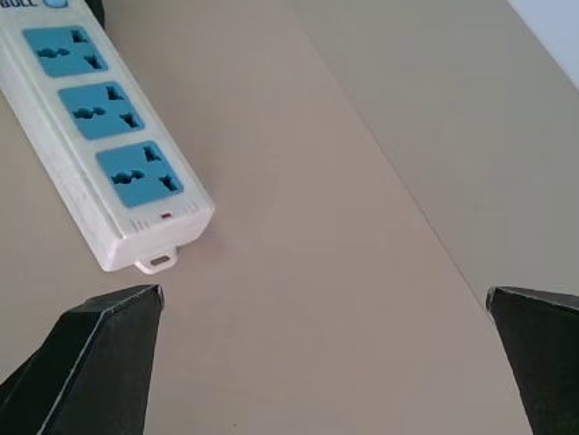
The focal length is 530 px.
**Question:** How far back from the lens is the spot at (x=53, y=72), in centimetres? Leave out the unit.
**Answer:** 26.5

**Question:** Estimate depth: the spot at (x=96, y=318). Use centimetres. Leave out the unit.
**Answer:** 7.4

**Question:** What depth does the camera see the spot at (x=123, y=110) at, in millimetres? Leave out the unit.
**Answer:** 274

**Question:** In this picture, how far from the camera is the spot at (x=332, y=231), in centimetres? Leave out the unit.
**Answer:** 35.8

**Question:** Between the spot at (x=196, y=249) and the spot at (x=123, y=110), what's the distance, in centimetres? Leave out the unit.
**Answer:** 8.2

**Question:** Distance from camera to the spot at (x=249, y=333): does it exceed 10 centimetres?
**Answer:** Yes.

